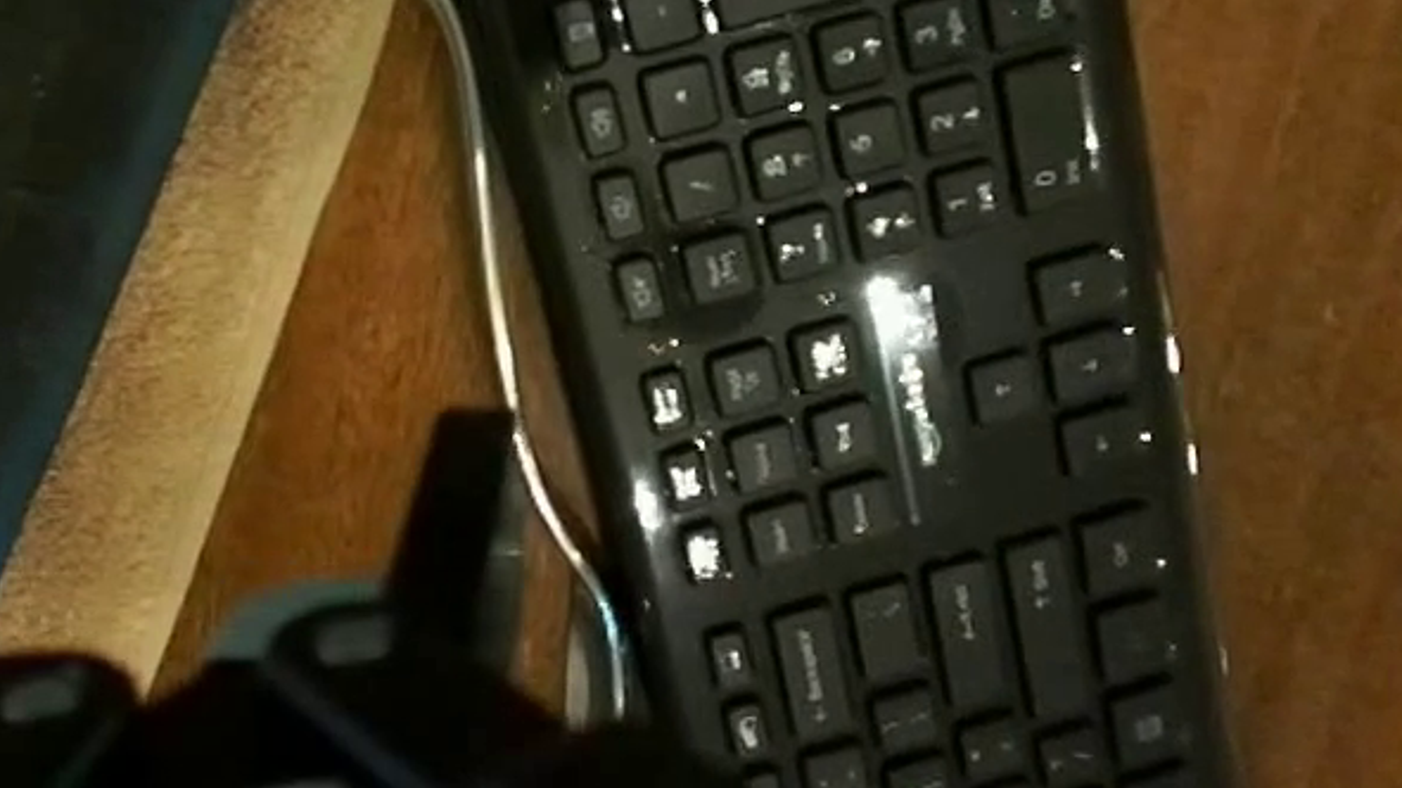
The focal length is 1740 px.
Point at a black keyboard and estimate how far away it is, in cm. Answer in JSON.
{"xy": [800, 70], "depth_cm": 36.8}
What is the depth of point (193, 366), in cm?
38.7
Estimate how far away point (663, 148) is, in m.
0.368
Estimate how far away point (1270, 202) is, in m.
0.406
